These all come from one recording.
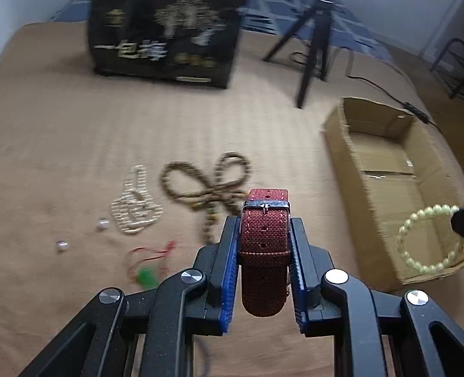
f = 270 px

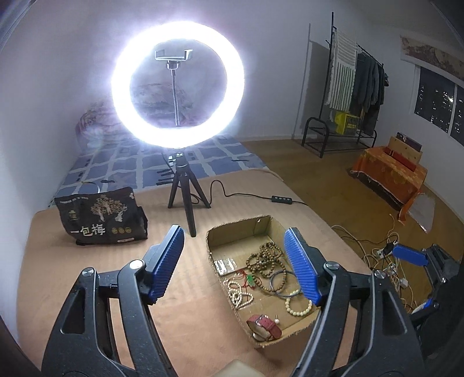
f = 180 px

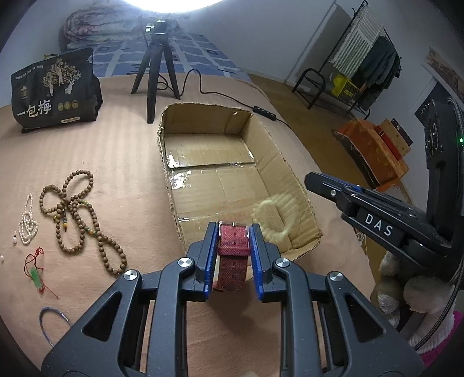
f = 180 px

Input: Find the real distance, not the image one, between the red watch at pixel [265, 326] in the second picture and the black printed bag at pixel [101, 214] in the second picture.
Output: 0.403 m
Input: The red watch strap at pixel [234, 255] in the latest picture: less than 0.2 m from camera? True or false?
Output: true
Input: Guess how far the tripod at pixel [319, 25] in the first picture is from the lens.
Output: 0.335 m
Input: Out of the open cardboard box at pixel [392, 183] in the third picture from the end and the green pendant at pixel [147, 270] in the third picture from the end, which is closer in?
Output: the green pendant
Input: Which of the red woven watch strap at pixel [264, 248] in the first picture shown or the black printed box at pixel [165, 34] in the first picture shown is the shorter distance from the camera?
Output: the red woven watch strap
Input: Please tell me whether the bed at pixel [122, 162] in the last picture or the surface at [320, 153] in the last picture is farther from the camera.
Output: the surface at [320, 153] in the last picture
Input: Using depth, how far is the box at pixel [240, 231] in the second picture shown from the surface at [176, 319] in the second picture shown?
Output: 0.245 m
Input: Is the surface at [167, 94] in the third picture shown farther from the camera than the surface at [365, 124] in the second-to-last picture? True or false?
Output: false
